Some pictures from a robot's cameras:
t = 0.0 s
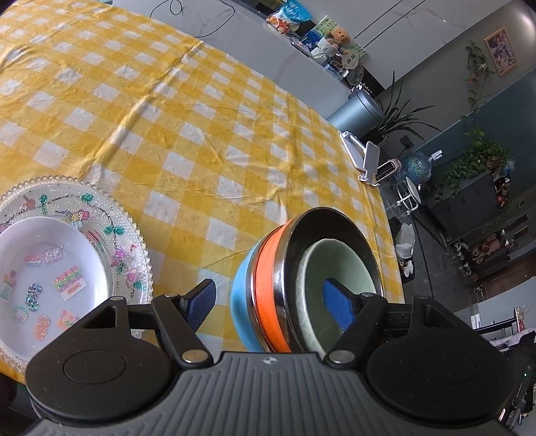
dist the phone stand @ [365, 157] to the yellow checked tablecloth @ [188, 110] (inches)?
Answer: Around 14.5 inches, point to point.
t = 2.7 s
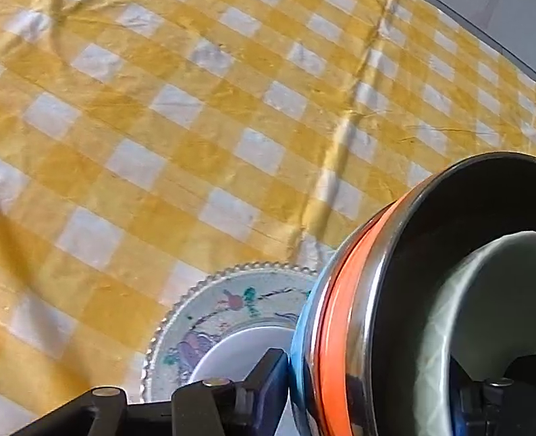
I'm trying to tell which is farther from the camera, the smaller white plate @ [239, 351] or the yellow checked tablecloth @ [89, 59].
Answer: The yellow checked tablecloth is further.
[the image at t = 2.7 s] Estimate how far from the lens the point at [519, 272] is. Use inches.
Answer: About 5.7 inches from the camera.
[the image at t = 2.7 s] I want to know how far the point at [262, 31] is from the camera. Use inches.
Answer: Approximately 14.6 inches.
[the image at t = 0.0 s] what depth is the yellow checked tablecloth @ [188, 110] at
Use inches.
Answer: Around 10.8 inches.
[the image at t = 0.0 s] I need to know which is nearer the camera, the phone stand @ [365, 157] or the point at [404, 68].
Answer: Looks like the phone stand @ [365, 157].
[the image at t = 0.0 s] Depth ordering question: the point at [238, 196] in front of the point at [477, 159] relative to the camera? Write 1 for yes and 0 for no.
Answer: 1
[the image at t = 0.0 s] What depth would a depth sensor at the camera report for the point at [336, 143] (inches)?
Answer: Maybe 19.9 inches.
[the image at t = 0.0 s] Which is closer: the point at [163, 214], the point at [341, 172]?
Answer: The point at [163, 214], I think.
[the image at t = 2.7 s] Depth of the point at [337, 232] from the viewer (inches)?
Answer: Close to 12.0 inches.
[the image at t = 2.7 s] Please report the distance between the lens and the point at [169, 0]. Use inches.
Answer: Roughly 13.7 inches.
